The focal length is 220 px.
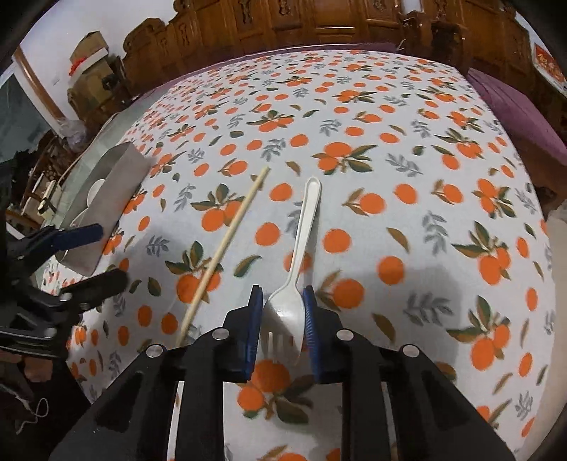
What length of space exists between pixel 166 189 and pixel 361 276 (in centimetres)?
24.1

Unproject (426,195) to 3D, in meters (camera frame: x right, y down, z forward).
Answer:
(0.123, -0.038, 0.155)

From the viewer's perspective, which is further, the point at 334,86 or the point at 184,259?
the point at 334,86

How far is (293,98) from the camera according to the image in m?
0.273

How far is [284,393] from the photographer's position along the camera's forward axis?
4.57 inches

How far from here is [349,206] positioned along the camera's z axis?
0.551ft

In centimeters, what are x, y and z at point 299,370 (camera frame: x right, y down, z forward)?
(1.1, 8.4, 12.2)

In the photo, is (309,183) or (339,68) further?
(339,68)

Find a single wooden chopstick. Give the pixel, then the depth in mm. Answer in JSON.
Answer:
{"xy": [226, 241], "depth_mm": 180}

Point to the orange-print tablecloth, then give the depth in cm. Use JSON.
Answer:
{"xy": [407, 198], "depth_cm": 15.8}

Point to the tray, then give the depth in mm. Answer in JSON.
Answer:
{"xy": [106, 198], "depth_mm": 221}

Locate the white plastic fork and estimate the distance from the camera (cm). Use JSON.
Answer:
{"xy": [288, 308], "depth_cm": 12.0}

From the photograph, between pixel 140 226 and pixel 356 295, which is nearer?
pixel 356 295

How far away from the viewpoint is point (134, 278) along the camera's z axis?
0.626 ft

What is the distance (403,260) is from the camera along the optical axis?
13.7 cm

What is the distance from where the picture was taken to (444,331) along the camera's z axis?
0.107m

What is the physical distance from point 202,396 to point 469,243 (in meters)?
0.193

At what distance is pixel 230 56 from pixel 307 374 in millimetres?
1470

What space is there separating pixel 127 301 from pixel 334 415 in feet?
0.704

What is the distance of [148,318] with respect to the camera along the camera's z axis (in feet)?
0.542

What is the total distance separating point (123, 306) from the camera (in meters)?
0.178
